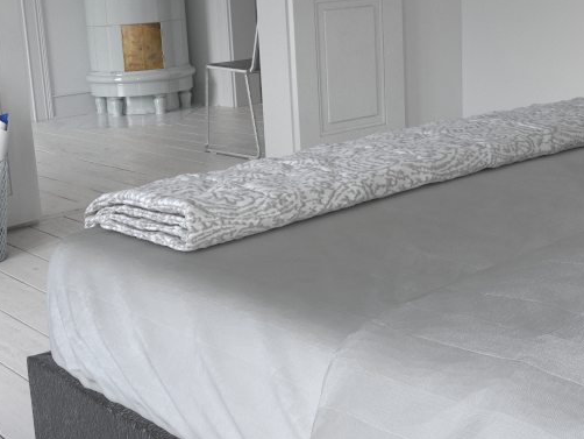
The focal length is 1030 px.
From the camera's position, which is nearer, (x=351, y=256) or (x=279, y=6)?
(x=351, y=256)

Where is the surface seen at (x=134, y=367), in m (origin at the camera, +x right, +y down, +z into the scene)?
(-0.21, 0.20, 1.35)

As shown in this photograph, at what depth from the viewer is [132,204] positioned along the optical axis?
154 centimetres

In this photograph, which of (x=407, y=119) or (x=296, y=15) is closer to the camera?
(x=296, y=15)

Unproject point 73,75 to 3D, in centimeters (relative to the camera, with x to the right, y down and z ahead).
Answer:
(-157, -104, 735)

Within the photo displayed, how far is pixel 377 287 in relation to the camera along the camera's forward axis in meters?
1.20

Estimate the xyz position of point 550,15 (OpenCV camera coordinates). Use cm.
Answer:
(121, -95, 495)

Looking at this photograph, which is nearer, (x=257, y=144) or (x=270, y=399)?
(x=270, y=399)

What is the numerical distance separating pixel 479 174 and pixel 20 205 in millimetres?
2612

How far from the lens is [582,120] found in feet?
6.17

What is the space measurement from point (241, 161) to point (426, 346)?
4178 mm

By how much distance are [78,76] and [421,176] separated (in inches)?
240

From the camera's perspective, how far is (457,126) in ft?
6.13

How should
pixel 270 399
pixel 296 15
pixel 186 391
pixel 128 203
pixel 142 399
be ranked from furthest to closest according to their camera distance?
pixel 296 15
pixel 128 203
pixel 142 399
pixel 186 391
pixel 270 399

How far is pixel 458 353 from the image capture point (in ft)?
3.23

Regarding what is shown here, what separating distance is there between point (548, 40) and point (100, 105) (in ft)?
11.6

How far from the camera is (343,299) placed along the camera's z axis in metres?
1.17

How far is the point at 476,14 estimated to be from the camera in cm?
530

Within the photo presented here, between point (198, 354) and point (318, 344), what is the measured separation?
20 cm

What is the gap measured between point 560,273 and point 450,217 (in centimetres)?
36

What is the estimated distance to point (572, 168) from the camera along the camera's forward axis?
1.69 metres

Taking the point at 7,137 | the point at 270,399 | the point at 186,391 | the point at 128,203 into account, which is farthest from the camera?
the point at 7,137

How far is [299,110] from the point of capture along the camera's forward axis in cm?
472
